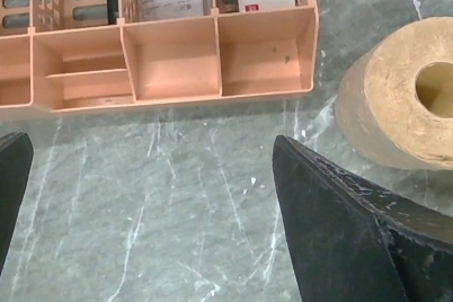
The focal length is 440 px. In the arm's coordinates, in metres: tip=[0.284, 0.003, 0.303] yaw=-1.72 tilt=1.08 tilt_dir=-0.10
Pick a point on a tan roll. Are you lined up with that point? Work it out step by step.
Tan roll: pixel (434, 99)
Where the gripper would land if lowered vertically: (200, 172)
Error right in the image: about 0.197 m
Error up in the image: about 0.058 m
Image right, in the arm's axes = (cos(yaw), sin(yaw)) = (cos(-1.72), sin(-1.72)) = (-0.149, -0.989)
Image up, in the arm's axes = (-sin(yaw), cos(yaw)) = (0.989, -0.149)
Move = error right * image right + error up * image up = 0.197 * (-0.149, -0.989) + 0.058 * (0.989, -0.149) = (0.028, -0.203) m
New position = tip + move = (0.284, 0.003) + (0.028, -0.203) = (0.312, -0.200) m
Length of the move = sqrt(0.028^2 + (-0.203)^2) = 0.205 m
Lined up (within 0.02 m)? 0.205 >= 0.02, so no
